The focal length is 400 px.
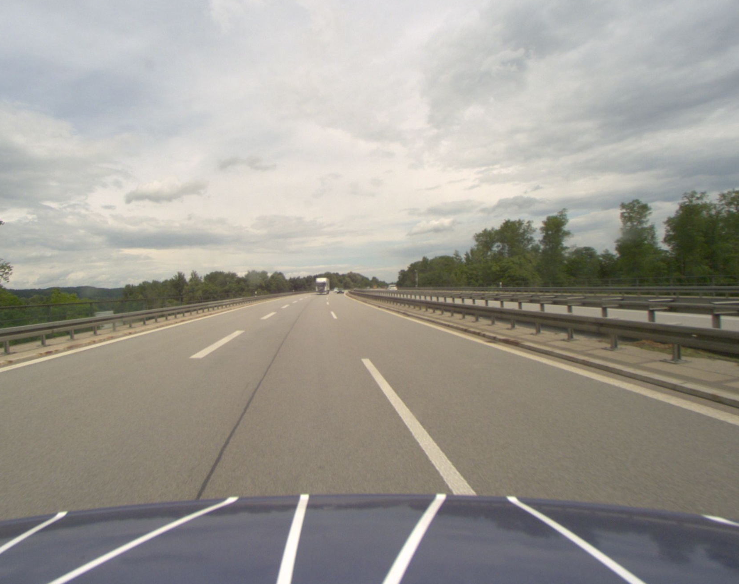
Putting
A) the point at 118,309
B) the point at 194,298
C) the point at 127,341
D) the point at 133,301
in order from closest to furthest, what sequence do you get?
the point at 127,341 → the point at 118,309 → the point at 133,301 → the point at 194,298

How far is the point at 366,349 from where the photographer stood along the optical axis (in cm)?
1083

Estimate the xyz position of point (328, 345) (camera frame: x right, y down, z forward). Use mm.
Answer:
(-1243, 1523, 11389)

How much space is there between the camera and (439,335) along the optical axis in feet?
45.3

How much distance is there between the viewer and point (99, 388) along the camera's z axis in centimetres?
633

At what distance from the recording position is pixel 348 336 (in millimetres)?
13497

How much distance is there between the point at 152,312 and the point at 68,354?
6.97m

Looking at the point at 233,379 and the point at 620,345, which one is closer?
the point at 233,379

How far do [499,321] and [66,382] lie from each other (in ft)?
36.0

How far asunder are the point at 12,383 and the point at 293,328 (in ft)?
33.2

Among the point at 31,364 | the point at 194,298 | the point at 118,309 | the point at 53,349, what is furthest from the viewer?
the point at 194,298

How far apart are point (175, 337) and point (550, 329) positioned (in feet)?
36.8

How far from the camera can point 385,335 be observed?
44.9 ft

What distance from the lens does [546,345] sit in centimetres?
1033

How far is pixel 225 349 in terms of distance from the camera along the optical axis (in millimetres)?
10627

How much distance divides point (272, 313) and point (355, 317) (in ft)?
20.8

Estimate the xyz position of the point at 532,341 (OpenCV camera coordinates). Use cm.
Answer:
(400, 126, 1108)

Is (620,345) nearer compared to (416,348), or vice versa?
(620,345)

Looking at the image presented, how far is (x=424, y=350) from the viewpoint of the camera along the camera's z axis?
1066 centimetres

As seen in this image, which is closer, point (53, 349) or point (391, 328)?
point (53, 349)

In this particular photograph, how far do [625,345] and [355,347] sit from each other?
19.2ft

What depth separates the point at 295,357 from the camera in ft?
31.1

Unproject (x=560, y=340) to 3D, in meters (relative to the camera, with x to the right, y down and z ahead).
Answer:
(4.49, 1.19, 10.73)
